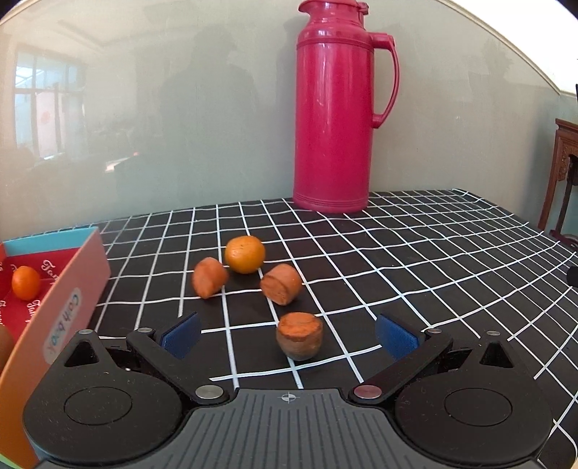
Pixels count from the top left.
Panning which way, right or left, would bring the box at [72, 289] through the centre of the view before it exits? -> Left.
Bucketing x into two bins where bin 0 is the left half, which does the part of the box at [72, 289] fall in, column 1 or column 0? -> Column 0.
